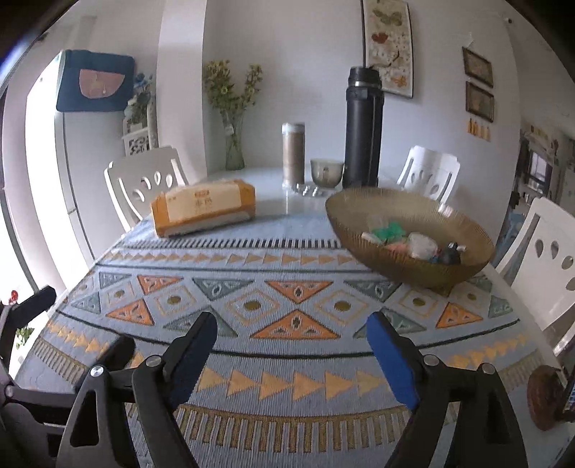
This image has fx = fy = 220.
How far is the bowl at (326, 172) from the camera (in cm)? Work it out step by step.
Physical size ≈ 9.0 cm
Edge pixels: (311, 172), (342, 175)
Apparent size = √((342 - 311)² + (175 - 172)²) = 31 px
Distance = focal length × physical size / apparent size = 220 × 9.0 / 31 = 63.9 cm
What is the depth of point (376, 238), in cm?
30.1
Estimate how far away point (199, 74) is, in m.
0.61
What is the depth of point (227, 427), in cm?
12.3
